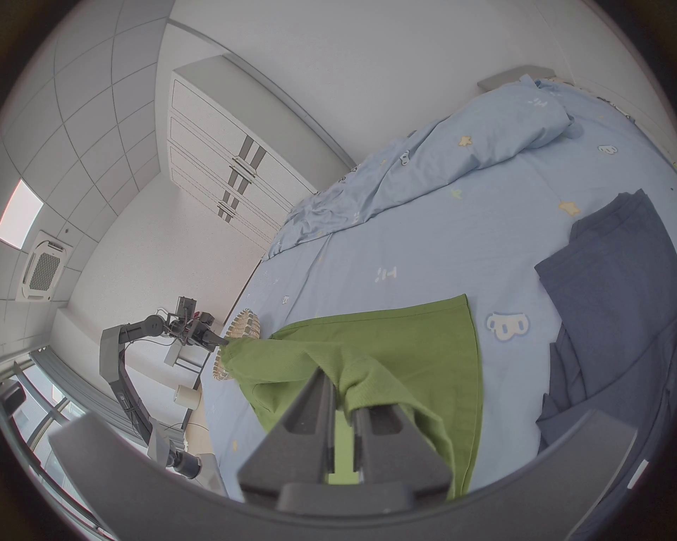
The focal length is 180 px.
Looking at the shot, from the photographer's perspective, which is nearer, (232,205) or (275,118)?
(275,118)

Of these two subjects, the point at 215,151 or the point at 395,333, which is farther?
the point at 215,151

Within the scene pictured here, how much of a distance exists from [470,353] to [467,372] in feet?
0.072

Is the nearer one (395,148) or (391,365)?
(391,365)

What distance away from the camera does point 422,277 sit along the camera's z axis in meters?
0.287

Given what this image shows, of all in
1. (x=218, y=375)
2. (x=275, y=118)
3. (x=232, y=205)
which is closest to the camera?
(x=218, y=375)

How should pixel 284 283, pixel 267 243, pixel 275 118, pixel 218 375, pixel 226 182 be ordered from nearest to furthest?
pixel 218 375 → pixel 284 283 → pixel 275 118 → pixel 226 182 → pixel 267 243

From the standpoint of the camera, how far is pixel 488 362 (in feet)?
0.500

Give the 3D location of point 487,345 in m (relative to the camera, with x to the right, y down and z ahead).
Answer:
(0.171, 0.085, 0.164)

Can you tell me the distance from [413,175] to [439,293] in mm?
328

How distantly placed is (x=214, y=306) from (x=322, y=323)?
10.938ft

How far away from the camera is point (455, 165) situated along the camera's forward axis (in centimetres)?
33.5

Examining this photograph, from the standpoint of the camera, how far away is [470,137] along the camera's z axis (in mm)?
298

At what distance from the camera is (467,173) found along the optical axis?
1.096 ft

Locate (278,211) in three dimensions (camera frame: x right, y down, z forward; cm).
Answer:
(-56.7, -56.4, 164.0)

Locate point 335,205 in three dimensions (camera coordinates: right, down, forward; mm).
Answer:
(-8, -241, 651)

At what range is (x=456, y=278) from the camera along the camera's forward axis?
24.1cm

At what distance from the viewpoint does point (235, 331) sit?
68.6 cm

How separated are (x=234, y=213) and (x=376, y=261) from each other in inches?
83.26

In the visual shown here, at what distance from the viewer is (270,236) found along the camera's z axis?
6.837 feet

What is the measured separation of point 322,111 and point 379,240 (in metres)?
1.395

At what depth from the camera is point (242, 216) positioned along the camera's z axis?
1.924m

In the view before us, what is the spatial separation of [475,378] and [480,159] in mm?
418
